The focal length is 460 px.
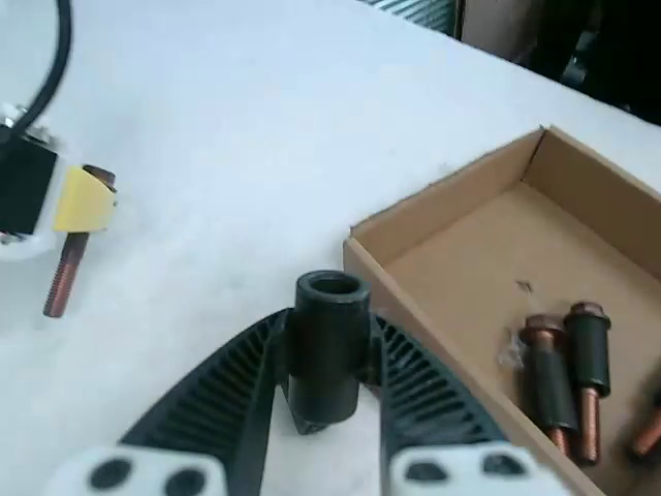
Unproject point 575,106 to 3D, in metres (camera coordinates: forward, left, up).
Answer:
(0.350, -0.177, 0.106)

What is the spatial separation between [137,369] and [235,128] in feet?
0.569

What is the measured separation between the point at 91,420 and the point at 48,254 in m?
0.100

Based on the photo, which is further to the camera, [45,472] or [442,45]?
[442,45]

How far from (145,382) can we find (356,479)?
0.102m

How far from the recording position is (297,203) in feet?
0.916

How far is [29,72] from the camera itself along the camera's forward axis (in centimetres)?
35.0

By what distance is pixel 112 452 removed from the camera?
76mm

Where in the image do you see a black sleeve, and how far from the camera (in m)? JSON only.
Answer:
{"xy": [332, 305], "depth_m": 0.113}

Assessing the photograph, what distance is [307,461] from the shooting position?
0.193 m

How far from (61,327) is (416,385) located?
7.73 inches

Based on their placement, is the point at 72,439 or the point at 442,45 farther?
the point at 442,45

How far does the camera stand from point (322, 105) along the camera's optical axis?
337 mm

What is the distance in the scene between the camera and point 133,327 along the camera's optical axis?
0.742ft

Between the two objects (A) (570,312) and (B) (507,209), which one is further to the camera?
(B) (507,209)

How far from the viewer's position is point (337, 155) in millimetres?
306

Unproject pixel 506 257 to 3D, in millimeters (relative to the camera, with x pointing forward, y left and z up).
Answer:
(261, -94, -5)

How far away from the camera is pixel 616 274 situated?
0.257 m
